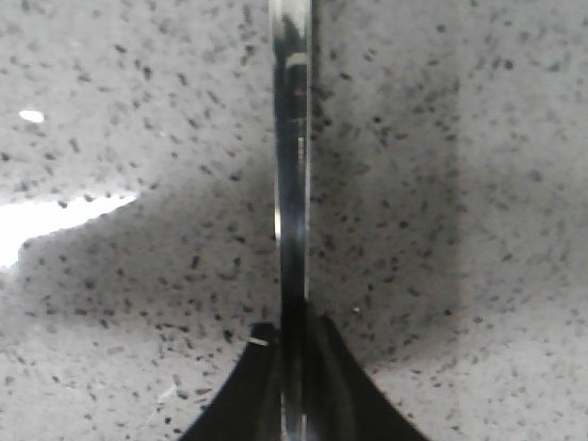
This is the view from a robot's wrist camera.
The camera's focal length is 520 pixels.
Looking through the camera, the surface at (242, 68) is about 11.0 centimetres away.
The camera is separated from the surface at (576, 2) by 11.7 centimetres.
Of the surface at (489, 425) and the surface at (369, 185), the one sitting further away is the surface at (489, 425).
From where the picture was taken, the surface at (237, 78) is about 11.1 centimetres away.
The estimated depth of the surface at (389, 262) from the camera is 12.8 centimetres.
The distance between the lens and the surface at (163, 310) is 12.4 centimetres.
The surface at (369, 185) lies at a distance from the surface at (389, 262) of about 2.0 centimetres.
